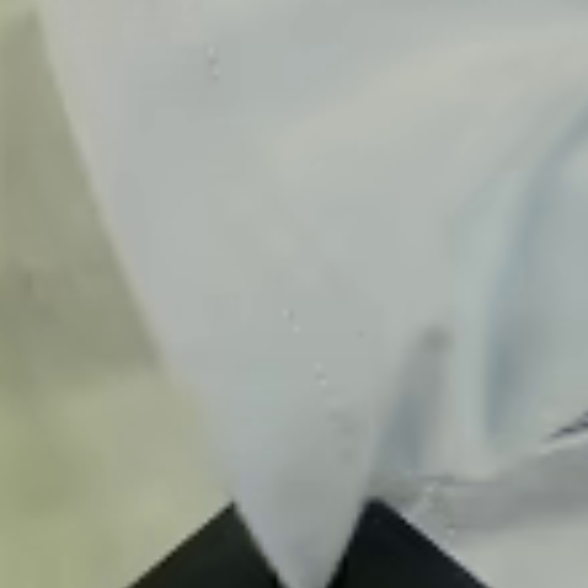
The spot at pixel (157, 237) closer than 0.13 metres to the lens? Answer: No
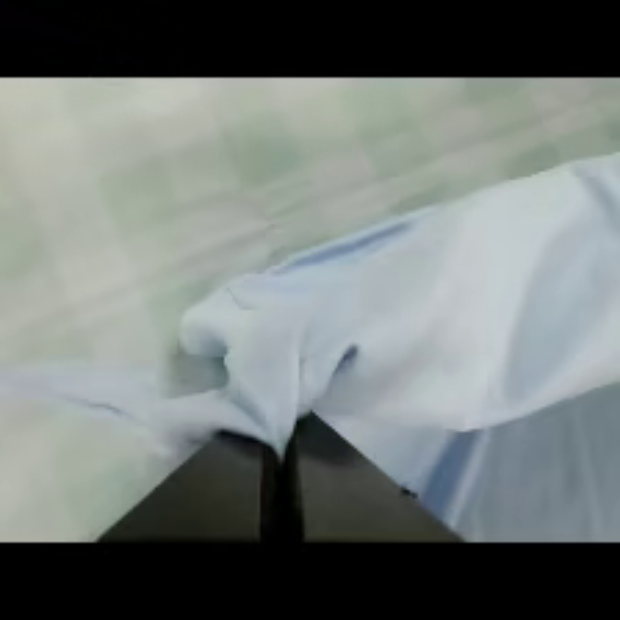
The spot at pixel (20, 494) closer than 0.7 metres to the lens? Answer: Yes
